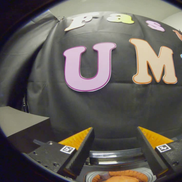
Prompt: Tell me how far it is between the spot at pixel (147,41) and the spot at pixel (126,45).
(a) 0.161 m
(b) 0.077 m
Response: a

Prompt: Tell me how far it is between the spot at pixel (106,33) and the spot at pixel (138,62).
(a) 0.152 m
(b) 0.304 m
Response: b

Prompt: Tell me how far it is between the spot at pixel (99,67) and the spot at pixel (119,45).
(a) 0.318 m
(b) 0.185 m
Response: b

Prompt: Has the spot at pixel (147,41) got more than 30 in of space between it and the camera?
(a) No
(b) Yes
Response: a

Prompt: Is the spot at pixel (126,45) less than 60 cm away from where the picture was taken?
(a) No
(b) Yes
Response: b

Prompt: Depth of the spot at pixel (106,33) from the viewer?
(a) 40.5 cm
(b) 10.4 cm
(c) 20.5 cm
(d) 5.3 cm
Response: a

